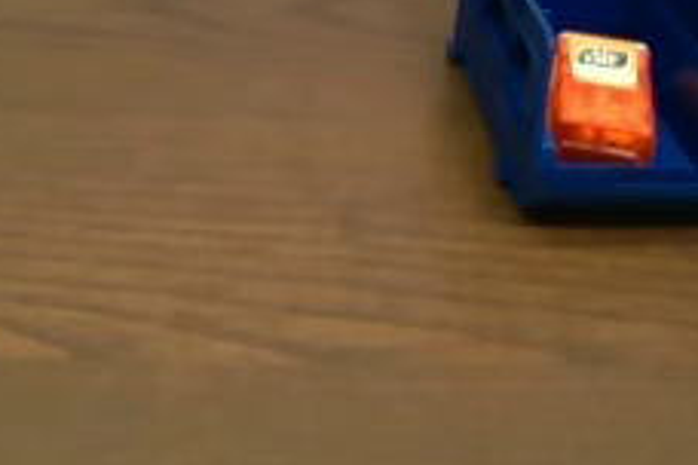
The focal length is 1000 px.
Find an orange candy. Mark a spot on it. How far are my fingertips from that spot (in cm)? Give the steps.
Where the fingertips would meet: pixel (253, 464), depth ≈ 9.6 cm
Orange candy: pixel (601, 68), depth ≈ 39.6 cm
Ahead = object depth - fingertip depth = 39.6 - 9.6 = 30.0 cm
Right of the fingertips ≈ 14.0 cm
Down from the fingertips ≈ -4.7 cm
Straight-line distance = √(ahead² + right² + down²) = √(30.0² + 14.0² + (-4.7)²) = 33.4 cm
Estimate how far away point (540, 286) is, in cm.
36.1
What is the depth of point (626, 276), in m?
0.367
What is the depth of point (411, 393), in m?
0.317
